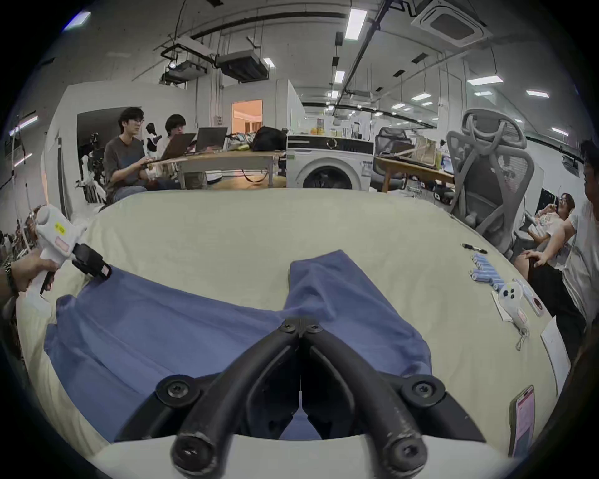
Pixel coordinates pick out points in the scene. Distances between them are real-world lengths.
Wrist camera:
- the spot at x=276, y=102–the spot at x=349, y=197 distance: 587.3 centimeters
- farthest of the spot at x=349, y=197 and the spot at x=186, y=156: The spot at x=186, y=156
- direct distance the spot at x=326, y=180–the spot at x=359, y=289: 105.4 centimeters
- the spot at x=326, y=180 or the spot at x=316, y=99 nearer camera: The spot at x=326, y=180
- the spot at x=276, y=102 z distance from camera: 462.7 centimeters
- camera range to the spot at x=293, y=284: 26.7 centimeters
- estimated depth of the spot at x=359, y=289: 25.2 centimeters
